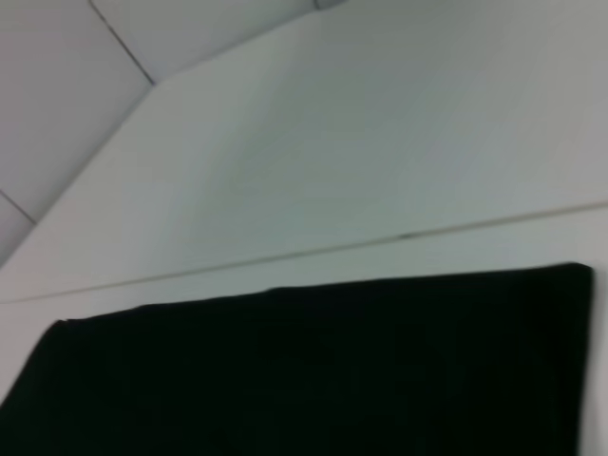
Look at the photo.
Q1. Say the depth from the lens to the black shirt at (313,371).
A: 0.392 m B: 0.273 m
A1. A

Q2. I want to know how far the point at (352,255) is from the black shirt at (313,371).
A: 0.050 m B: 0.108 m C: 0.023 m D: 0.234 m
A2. B

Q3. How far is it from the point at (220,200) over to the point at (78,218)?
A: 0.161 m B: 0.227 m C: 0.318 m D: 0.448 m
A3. C

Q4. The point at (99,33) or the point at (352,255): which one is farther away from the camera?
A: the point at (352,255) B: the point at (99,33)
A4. B

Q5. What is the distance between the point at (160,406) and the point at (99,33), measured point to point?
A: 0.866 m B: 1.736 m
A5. A

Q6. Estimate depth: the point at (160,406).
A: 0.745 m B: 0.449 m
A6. B

